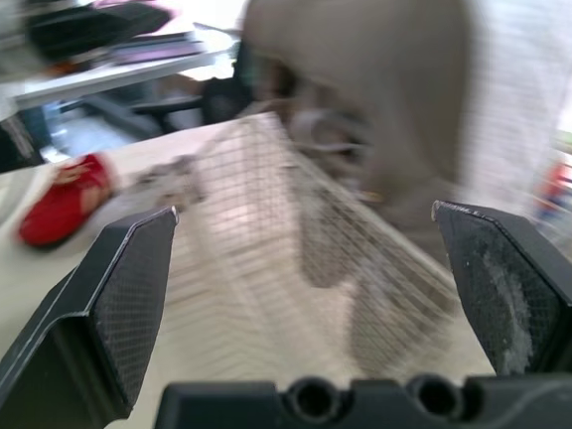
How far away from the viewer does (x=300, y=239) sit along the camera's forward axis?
33.6 cm

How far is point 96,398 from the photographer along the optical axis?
66mm

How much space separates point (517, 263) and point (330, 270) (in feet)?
0.81

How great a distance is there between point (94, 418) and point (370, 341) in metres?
0.25

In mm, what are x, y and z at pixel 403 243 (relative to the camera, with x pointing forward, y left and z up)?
(199, -60, -15)

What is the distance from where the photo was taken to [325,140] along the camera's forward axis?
20.9 centimetres

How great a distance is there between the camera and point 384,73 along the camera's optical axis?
15.6cm

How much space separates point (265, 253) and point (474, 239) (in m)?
0.38

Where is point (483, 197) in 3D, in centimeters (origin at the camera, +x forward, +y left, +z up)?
(16.5, -8.4, 0.8)

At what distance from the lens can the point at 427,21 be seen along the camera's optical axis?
14.7 cm

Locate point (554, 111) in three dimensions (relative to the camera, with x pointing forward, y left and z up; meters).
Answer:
(0.151, -0.106, 0.041)

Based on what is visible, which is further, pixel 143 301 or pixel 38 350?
pixel 143 301

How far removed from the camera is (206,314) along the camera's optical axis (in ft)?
1.30

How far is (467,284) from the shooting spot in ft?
0.28

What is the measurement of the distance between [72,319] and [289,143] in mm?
222

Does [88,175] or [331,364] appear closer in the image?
[331,364]

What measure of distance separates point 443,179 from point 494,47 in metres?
0.05

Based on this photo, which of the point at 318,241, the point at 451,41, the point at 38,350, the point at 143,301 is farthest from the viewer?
the point at 318,241

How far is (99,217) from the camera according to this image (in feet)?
1.74

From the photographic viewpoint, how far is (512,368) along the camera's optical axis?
70 millimetres

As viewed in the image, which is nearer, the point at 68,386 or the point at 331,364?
the point at 68,386

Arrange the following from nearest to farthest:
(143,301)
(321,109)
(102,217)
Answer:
(143,301) → (321,109) → (102,217)

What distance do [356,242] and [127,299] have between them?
19.1 cm
